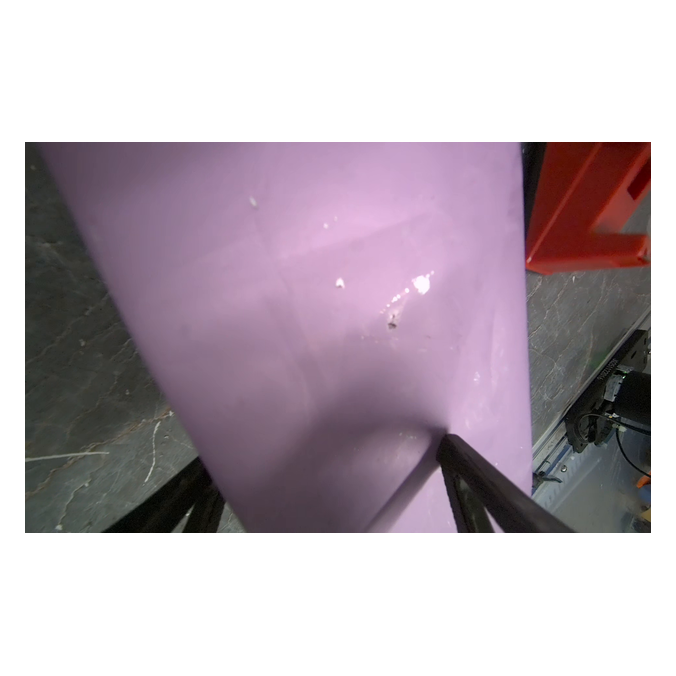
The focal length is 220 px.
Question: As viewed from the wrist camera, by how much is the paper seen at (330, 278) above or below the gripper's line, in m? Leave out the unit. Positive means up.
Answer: +0.074

